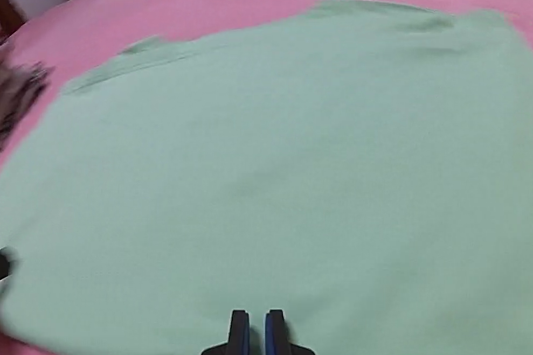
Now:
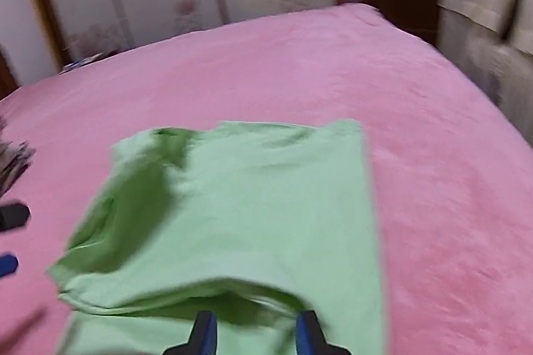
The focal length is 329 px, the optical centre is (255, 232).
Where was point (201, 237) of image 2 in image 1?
[369, 145]
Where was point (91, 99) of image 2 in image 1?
[114, 8]
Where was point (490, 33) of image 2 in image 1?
out of view
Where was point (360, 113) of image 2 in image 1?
[493, 7]
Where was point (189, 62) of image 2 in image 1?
out of view
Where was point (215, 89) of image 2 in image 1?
out of view
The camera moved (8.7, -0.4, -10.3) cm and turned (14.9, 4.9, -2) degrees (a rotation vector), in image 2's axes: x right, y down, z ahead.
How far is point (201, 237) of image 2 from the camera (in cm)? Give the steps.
In image 1: (369, 145)
Lens distortion: too large to triangulate
Depth ≈ 26.4 cm
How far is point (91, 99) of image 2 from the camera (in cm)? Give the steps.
In image 1: (114, 8)
Lens distortion: too large to triangulate
Depth ≈ 77.9 cm
